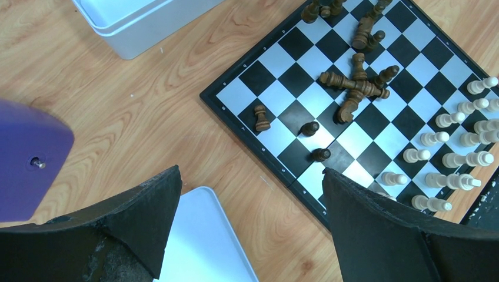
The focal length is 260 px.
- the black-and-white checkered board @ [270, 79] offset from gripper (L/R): Right: 20 millimeters.
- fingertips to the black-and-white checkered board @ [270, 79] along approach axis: 160 millimeters.
